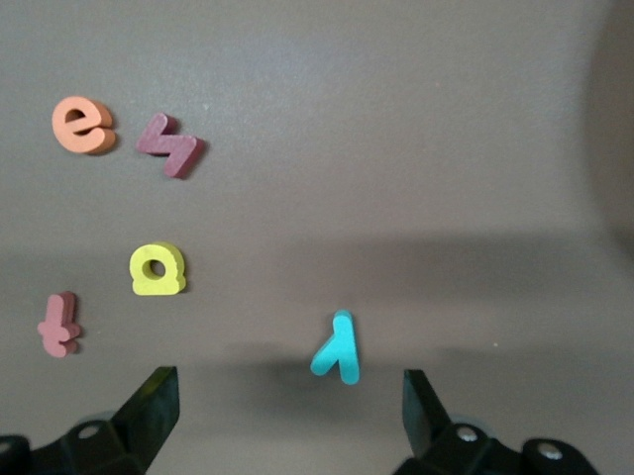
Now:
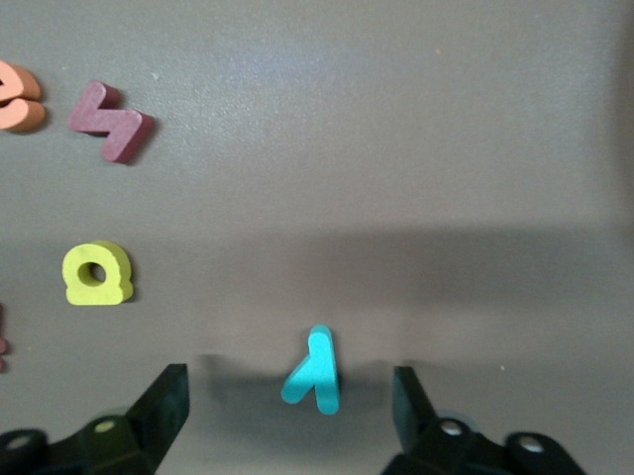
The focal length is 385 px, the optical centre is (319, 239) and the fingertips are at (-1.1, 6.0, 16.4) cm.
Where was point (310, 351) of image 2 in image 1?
[334, 331]
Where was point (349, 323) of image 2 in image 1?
[366, 308]
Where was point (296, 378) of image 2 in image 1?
[323, 354]
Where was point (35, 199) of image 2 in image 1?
[106, 208]
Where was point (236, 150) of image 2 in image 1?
[272, 166]
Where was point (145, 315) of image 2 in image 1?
[195, 303]
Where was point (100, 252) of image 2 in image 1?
[160, 251]
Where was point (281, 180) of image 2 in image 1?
[309, 190]
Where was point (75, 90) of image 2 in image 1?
[140, 119]
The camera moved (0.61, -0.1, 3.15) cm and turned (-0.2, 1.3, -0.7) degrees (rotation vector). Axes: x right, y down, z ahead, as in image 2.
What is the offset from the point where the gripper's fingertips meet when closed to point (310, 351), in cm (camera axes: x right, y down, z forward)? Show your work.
Match in image 1: (334, 331)
Lens distortion: small
Corrected for the turn = (334, 331) rotated by (0.2, -1.3, 0.7) degrees = (324, 330)
Parallax in y = 330 - 351 = -21 px
Pixels from centre = 330 - 239 = 91 px
Depth = (focal length · move down - pixels from centre · move ahead) / parallax = (385 · (-0.1) - 91 · 3.15) / (-21) = (-38.5 - 286.65) / (-21) = -325.15 / (-21) = 15.5 cm
Right of the camera = (x - centre x) · depth / focal length = (310 - 319) · 15.5 / 385 = -0.4 cm
Down from the camera = (y - centre y) · depth / focal length = (351 - 239) · 15.5 / 385 = 4.5 cm
From the fingertips = (right, down, depth) - fingertips = (-0.4, 4.5, 15.5) - (-1.1, 6.0, 16.4) = (0.7, -1.5, -0.9) cm
Between the fingers? maybe
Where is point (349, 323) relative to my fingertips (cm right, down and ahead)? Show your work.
Match in image 1: (366, 308)
Lens distortion: small
Corrected for the turn = (366, 308) rotated by (0.2, -1.3, 0.7) degrees = (356, 307)
Parallax in y = 307 - 323 = -16 px
Pixels from centre = 307 - 239 = 68 px
Depth = (focal length · move down - pixels from centre · move ahead) / parallax = (385 · (-0.1) - 68 · 3.15) / (-16) = (-38.5 - 214.2) / (-16) = -252.7 / (-16) = 15.8 cm
Right of the camera = (x - centre x) · depth / focal length = (349 - 319) · 15.8 / 385 = 1.2 cm
Down from the camera = (y - centre y) · depth / focal length = (323 - 239) · 15.8 / 385 = 3.4 cm
From the fingertips = (right, down, depth) - fingertips = (1.2, 3.4, 15.8) - (-1.1, 6.0, 16.4) = (2.3, -2.6, -0.6) cm
Between the fingers? no
